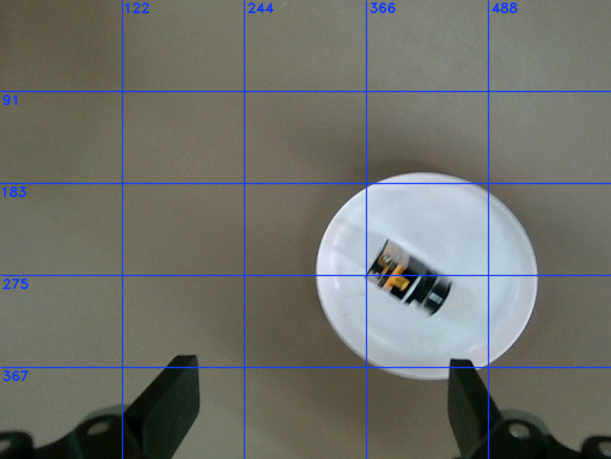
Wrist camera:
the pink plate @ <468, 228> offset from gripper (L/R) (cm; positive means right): 10.6
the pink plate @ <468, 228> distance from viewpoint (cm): 35.3
